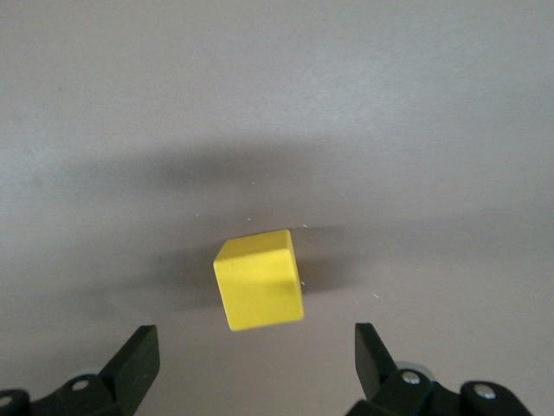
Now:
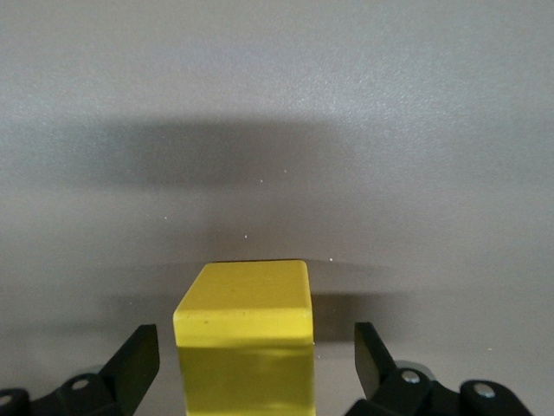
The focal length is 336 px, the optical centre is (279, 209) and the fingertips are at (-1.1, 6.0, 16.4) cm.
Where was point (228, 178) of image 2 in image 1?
[233, 185]
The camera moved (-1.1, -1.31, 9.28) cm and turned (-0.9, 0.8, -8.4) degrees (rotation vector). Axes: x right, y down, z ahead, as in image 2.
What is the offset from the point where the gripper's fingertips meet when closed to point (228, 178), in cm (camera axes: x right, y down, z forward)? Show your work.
In image 1: (233, 185)
Lens distortion: small
Without the rotation = (233, 185) rotated by (0.9, -0.8, 8.4) degrees = (233, 173)
Shift in x = 233 - 228 = 5 px, too small to triangulate
Depth ≈ 15.4 cm
Right of the camera = (x - centre x) * depth / focal length = (228 - 279) * 15.4 / 336 = -2.3 cm
Down from the camera = (y - centre y) * depth / focal length = (178 - 209) * 15.4 / 336 = -1.4 cm
Offset = (right, down, depth) - fingertips = (-2.3, -1.4, 15.4) - (-1.1, 6.0, 16.4) = (-1.2, -7.4, -1.0) cm
Between the fingers? no
